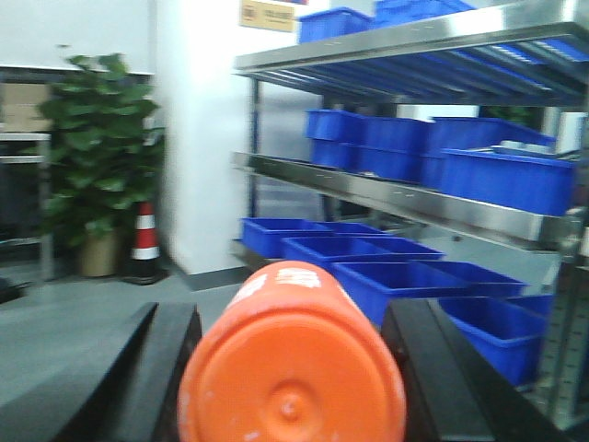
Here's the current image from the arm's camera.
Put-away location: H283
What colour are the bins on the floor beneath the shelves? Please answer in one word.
Blue
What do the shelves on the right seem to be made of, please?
Metal
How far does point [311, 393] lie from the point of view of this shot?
0.082 m.
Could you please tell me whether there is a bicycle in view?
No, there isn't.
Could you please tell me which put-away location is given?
The put-away location is H283.
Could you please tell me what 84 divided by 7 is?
84 divided by 7 is 12.
